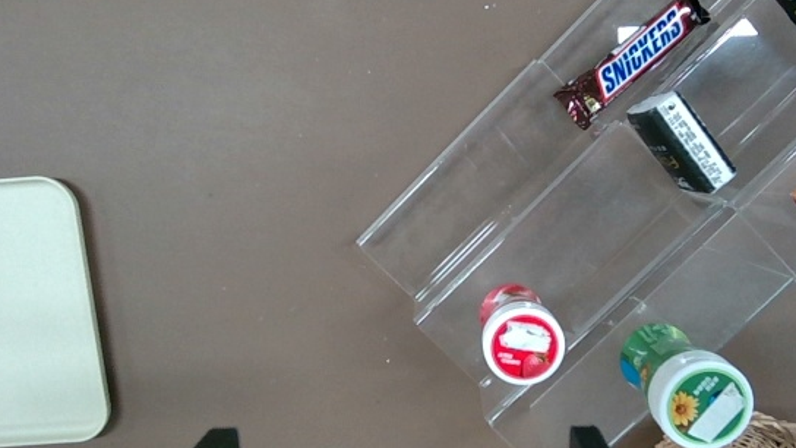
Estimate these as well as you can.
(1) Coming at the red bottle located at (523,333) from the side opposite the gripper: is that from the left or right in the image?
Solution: right
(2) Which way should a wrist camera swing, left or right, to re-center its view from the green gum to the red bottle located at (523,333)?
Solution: left
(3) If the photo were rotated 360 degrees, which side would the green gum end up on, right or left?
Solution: right
